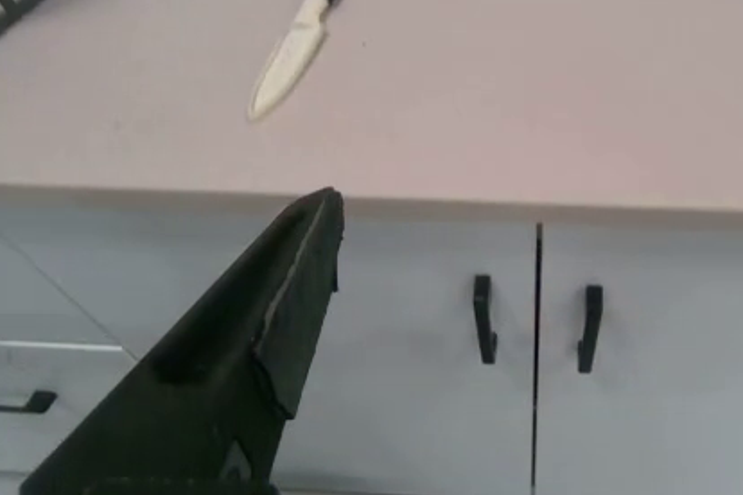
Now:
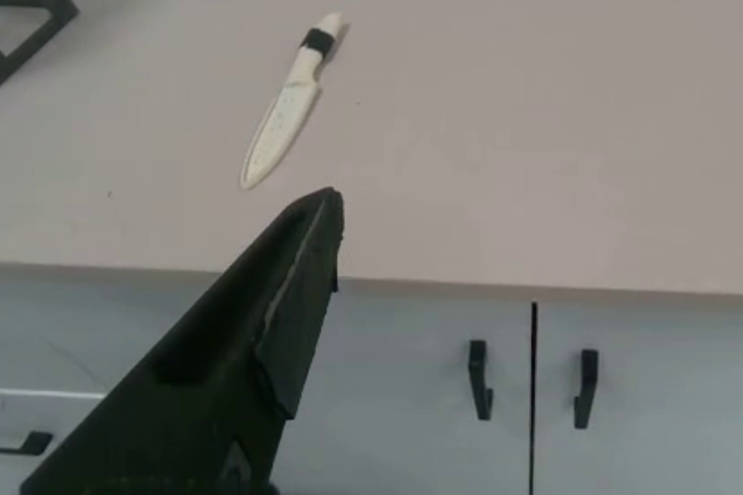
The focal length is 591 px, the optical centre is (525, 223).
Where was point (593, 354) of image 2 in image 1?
[597, 290]
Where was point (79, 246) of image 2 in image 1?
[87, 171]
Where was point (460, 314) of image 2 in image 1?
[463, 241]
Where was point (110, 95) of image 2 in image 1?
[118, 37]
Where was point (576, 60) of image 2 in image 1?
[580, 4]
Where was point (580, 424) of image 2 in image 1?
[584, 368]
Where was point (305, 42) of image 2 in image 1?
out of view
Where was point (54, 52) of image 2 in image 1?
[63, 0]
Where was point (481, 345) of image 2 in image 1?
[486, 280]
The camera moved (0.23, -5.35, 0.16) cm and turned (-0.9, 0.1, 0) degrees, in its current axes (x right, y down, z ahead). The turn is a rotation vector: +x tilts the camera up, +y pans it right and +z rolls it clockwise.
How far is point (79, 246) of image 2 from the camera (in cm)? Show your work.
Match in image 1: (87, 171)
Lens distortion: small
Corrected for the turn = (87, 171) rotated by (0.9, -0.1, 0) degrees = (85, 162)
Shift in y = 162 - 246 = -84 px
Pixels from centre = 162 - 223 = -61 px
Depth = (focal length * move down - pixels from centre * move ahead) / shift = (591 * (-5.35) - (-61) * 0.16) / (-84) = (-3161.85 - (-9.76)) / (-84) = -3152.09 / (-84) = 37.5 cm
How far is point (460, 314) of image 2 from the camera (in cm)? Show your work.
Match in image 1: (463, 241)
Lens distortion: small
Corrected for the turn = (463, 241) rotated by (0.9, -0.1, 0) degrees = (462, 232)
Shift in y = 232 - 314 = -82 px
Pixels from centre = 232 - 223 = 9 px
Depth = (focal length * move down - pixels from centre * move ahead) / shift = (591 * (-5.35) - 9 * 0.16) / (-82) = (-3161.85 - 1.44) / (-82) = -3163.29 / (-82) = 38.6 cm
